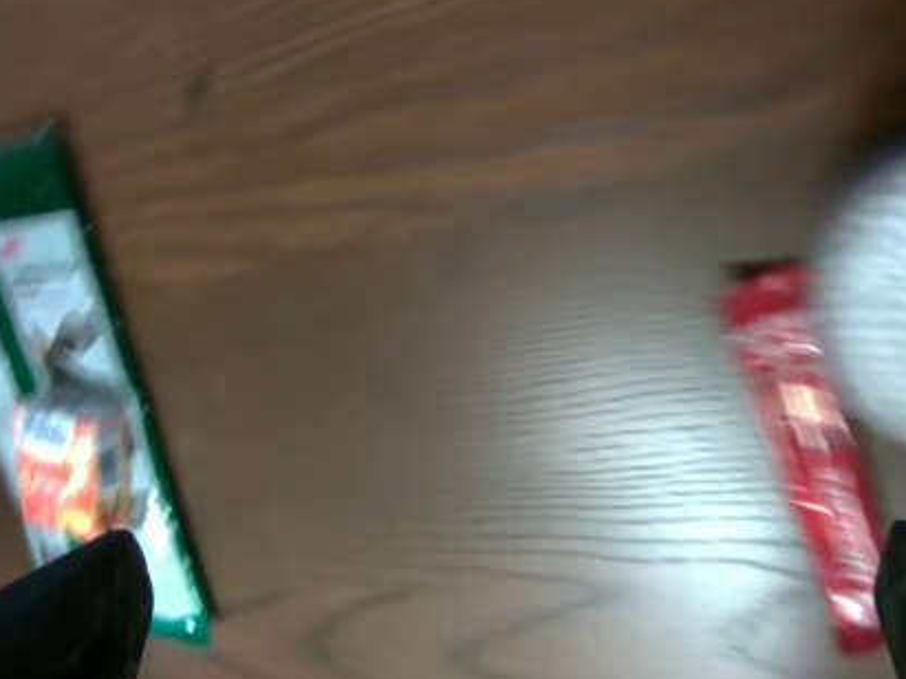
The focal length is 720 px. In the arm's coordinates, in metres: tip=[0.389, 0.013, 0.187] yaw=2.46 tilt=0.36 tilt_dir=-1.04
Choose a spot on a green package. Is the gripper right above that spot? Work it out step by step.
Green package: pixel (9, 252)
Where the gripper would land: (676, 275)
Offset right in the image ≈ -0.344 m
Offset up in the image ≈ -0.014 m (measured parallel to the ground, though from here the point appears above the landing spot)
Image right, in the arm's axes = (cos(yaw), sin(yaw)) = (cos(2.46), sin(2.46)) = (-0.777, 0.630)
Image up, in the arm's axes = (-sin(yaw), cos(yaw)) = (-0.630, -0.777)
Move = offset right × image right + offset up × image up = -0.344 × (-0.777, 0.630) + (-0.014) × (-0.630, -0.777) = (0.276, -0.206) m
New position = tip + move = (0.389, 0.013) + (0.276, -0.206) = (0.665, -0.193) m
Distance to move = √(0.276² + (-0.206)²) = 0.344 m
Lined up (within 0.02 m)? 0.344 ≥ 0.02, so no
